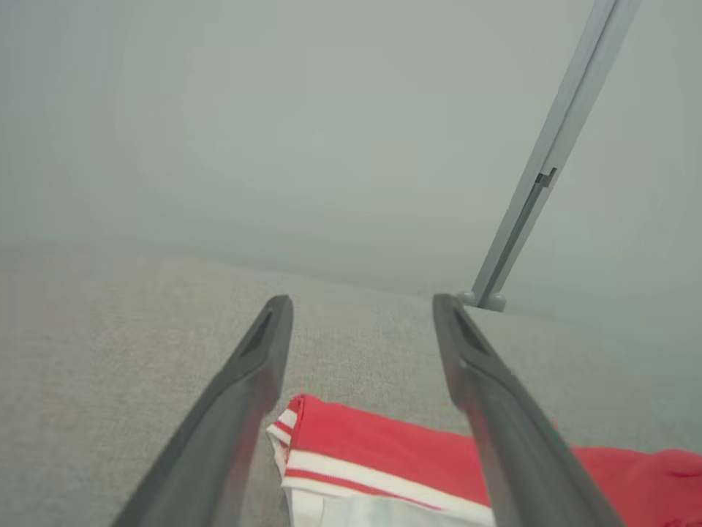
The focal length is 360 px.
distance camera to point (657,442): 10 inches.
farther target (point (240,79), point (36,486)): Point (240,79).
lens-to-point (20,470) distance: 7 inches.
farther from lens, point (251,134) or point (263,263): Point (263,263).
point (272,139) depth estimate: 23 inches.
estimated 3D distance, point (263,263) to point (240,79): 12 inches.
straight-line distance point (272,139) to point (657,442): 23 inches.
